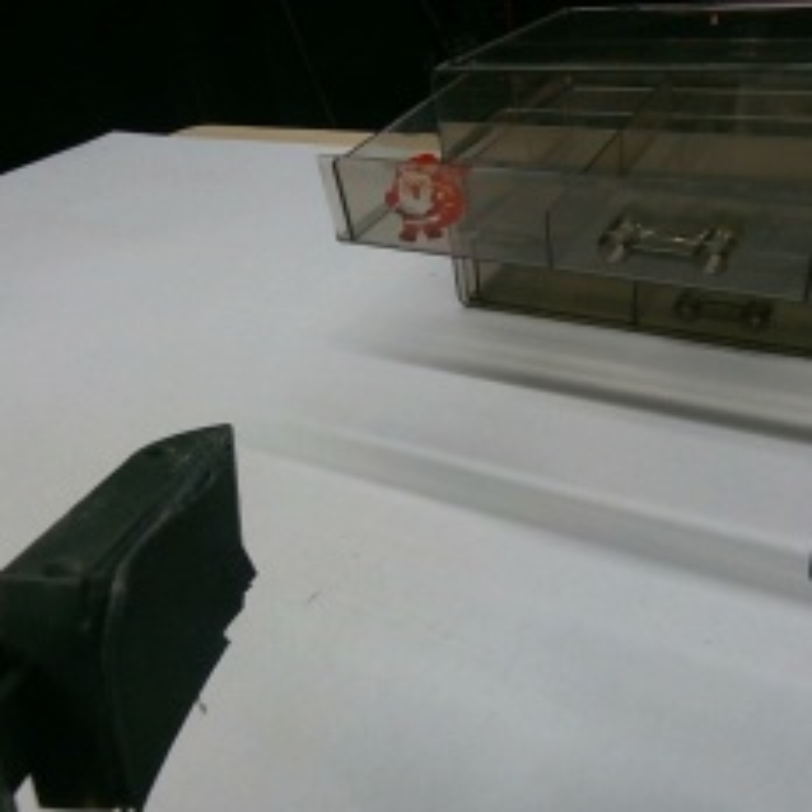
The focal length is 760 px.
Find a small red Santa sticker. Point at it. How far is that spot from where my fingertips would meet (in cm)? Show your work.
Where the fingertips would meet: pixel (520, 463), depth ≈ 11.2 cm
Small red Santa sticker: pixel (421, 197), depth ≈ 23.7 cm
Forward = object depth − fingertip depth = 23.7 − 11.2 = 12.5 cm
Right of the fingertips ≈ -2.1 cm
Down from the fingertips ≈ -7.6 cm
Total distance = √(forward² + right² + down²) = √(12.5² + (-2.1)² + (-7.6)²) = 14.8 cm
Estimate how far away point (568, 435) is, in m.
0.269
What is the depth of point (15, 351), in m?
0.373
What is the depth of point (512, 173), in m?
0.216
